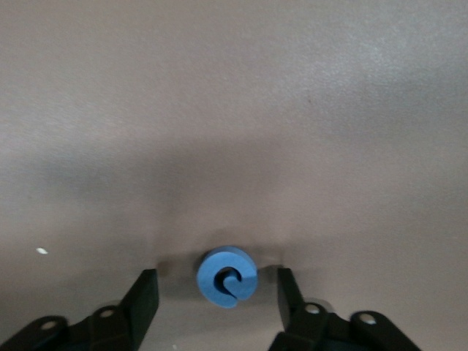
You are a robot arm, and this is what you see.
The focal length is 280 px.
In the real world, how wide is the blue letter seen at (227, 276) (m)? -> Approximately 0.032 m
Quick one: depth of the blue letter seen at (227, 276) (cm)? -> Approximately 15.1 cm
